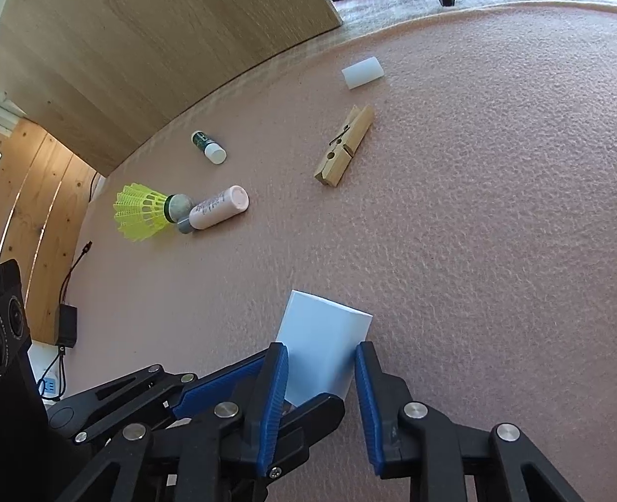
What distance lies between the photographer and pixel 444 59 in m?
0.175

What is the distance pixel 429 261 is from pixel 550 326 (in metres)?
0.067

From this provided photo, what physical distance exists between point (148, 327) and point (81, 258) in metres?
0.373

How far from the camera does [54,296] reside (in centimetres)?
47.8

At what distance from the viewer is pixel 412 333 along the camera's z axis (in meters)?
0.135

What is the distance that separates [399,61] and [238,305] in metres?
0.215

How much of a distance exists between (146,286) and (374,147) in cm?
25.1

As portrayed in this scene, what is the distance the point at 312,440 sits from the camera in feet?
0.326

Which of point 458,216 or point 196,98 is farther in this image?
point 196,98

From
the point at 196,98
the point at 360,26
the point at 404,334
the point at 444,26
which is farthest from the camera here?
the point at 196,98

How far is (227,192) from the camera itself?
8.54 inches

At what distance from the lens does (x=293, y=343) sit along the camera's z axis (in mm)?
125

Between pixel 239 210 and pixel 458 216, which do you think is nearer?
pixel 458 216

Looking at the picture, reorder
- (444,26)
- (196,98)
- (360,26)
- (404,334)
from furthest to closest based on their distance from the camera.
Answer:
(196,98) → (360,26) → (444,26) → (404,334)

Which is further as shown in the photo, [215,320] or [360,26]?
[360,26]

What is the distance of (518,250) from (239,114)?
27.9 centimetres

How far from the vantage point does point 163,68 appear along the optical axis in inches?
12.63

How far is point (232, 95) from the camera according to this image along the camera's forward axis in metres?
0.321

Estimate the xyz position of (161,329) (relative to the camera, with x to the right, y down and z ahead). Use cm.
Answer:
(-13.2, 6.8, 24.7)

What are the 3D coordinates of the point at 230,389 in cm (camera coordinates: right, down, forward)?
(-3.6, 6.2, 12.6)

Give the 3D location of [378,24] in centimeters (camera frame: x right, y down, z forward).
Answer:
(6.4, -22.0, 23.2)

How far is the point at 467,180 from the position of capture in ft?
0.468

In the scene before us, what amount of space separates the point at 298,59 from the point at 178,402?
313mm
